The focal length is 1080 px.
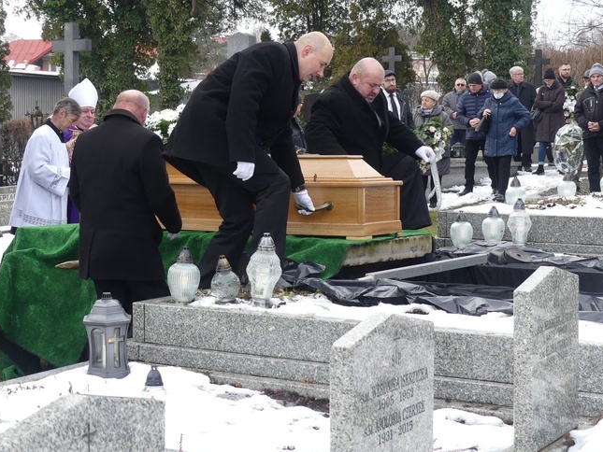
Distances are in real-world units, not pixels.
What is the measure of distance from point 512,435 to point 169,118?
4489mm

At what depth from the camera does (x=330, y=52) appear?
243 inches

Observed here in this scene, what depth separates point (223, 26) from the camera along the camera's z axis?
29031 mm

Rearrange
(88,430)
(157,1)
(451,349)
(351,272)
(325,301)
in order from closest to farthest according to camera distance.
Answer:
1. (88,430)
2. (451,349)
3. (325,301)
4. (351,272)
5. (157,1)

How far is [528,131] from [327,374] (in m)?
12.9

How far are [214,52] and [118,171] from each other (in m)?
40.6

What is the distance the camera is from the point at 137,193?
20.1 feet

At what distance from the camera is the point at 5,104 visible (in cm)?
2962

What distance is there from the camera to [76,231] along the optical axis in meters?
6.86

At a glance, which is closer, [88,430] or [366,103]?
[88,430]

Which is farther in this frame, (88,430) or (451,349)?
(451,349)

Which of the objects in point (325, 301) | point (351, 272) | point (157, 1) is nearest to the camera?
point (325, 301)

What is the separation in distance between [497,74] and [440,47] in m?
1.58

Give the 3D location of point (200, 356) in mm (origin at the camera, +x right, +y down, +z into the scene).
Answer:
(-514, 664, 5512)

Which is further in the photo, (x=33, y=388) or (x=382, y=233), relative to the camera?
(x=382, y=233)

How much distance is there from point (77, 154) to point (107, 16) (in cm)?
2042

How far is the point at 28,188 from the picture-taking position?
805 cm

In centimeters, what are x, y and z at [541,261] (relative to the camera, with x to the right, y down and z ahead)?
(170, 25, 766)

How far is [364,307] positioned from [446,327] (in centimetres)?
73

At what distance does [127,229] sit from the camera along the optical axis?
20.0 ft

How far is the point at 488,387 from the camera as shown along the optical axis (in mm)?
4808

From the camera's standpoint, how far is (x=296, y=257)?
6.71 meters

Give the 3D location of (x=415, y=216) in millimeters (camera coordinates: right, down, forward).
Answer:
(832, -72, 7913)
